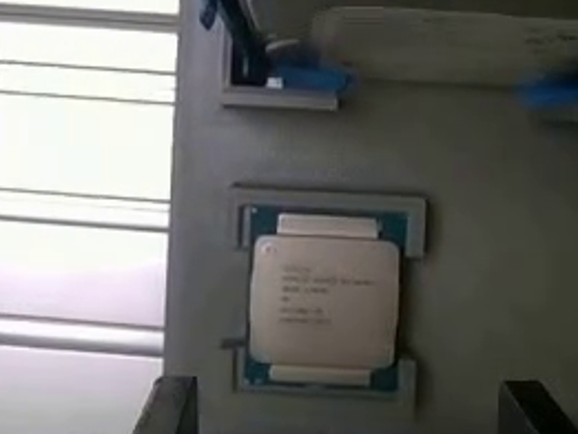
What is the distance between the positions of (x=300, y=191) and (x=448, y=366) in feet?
0.230

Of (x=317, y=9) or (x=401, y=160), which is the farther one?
(x=401, y=160)

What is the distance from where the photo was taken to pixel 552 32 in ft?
0.498

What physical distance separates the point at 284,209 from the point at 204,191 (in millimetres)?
26

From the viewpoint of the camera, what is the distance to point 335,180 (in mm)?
261

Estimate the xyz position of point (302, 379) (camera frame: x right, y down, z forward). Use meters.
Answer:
(0.004, 0.046, 0.254)

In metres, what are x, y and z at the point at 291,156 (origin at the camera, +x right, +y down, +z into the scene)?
(0.001, -0.018, 0.260)

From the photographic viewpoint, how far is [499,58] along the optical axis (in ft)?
0.628

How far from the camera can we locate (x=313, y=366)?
9.95 inches

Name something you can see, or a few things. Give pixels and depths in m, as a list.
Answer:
- cpu [322,300]: 0.251 m
- grey fixture plate [543,282]: 0.264 m

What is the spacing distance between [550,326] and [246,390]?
93 millimetres

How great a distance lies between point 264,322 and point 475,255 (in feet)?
0.217

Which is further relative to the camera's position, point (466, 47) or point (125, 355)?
point (125, 355)

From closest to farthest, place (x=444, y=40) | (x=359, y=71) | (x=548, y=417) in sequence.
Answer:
(x=548, y=417)
(x=444, y=40)
(x=359, y=71)

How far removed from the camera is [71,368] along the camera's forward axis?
0.908 feet

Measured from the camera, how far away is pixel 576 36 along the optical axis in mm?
156

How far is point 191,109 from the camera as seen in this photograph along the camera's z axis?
26.0 cm

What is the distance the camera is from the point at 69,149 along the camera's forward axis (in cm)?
26.9
